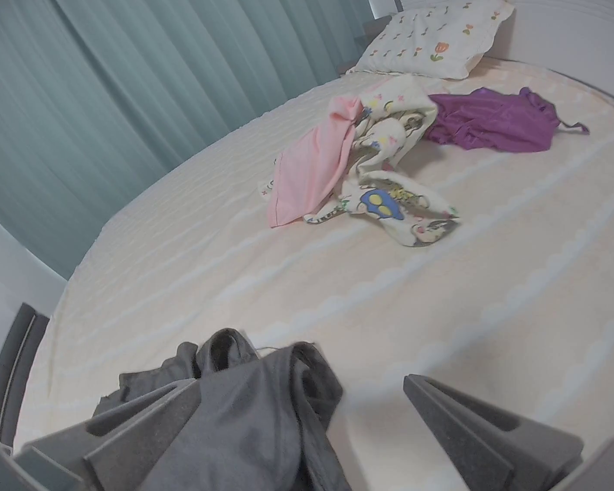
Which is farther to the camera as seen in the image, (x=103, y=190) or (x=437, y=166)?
(x=103, y=190)

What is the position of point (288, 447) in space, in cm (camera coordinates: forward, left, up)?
(10.6, 1.0, -12.3)

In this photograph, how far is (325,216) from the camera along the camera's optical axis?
0.27 m

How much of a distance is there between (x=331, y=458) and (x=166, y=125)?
1659 mm

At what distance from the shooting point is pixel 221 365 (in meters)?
0.17

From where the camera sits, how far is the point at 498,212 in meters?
0.19

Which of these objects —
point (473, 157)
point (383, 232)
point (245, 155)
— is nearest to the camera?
point (383, 232)

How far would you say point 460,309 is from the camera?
15.2 cm

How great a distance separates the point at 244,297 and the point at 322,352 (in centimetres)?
11.2

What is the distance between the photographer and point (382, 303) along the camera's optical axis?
0.595 feet

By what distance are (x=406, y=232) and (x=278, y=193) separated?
186 mm

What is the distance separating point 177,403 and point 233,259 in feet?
0.81

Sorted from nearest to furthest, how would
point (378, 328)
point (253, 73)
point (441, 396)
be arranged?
point (441, 396) < point (378, 328) < point (253, 73)

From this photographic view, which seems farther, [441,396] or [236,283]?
[236,283]

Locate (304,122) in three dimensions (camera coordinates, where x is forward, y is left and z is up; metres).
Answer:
(0.616, 0.004, 0.355)

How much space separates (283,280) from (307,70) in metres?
1.49

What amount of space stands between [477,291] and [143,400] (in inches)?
8.65

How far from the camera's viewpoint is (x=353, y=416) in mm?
130

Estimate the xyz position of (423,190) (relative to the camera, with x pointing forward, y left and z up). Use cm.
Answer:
(20.4, -11.3, 5.5)

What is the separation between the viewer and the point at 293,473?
0.305 ft

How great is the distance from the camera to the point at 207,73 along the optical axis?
3.530ft

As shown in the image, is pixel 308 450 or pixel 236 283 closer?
pixel 308 450

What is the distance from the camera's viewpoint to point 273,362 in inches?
5.83
